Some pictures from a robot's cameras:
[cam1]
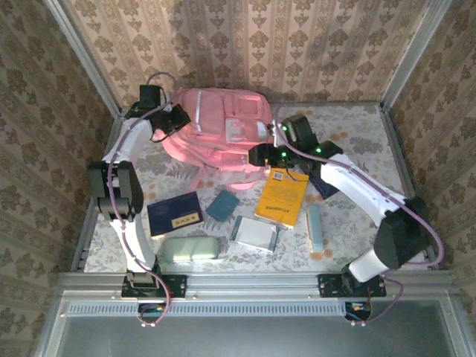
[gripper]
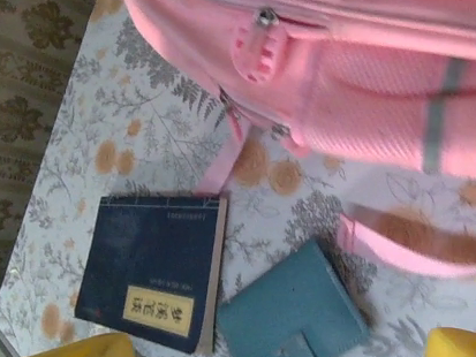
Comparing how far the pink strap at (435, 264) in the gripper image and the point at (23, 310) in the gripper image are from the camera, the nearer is the pink strap at (435, 264) in the gripper image.
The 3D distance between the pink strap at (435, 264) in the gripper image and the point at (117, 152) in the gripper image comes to 36 centimetres.
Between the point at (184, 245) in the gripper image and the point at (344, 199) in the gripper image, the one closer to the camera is the point at (344, 199) in the gripper image.
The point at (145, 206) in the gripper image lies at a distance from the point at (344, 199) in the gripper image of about 21 centimetres.
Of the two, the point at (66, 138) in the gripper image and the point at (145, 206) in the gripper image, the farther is the point at (66, 138) in the gripper image.
